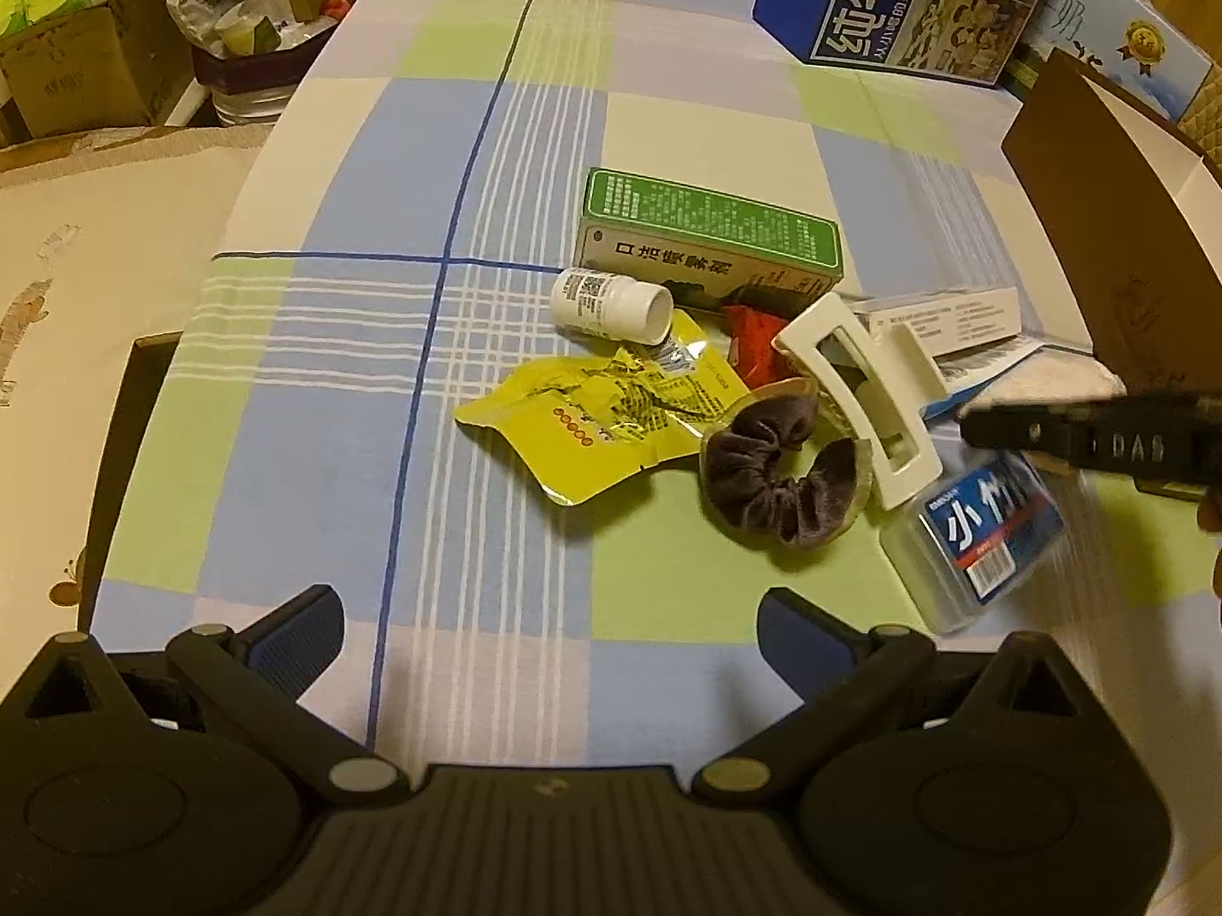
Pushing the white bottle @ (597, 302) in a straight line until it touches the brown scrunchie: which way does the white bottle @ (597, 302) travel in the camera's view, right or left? right
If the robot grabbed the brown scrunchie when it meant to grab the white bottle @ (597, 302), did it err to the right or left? right
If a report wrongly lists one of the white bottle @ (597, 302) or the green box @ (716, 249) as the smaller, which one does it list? the green box
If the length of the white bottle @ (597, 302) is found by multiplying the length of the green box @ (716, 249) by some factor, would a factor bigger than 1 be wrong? yes
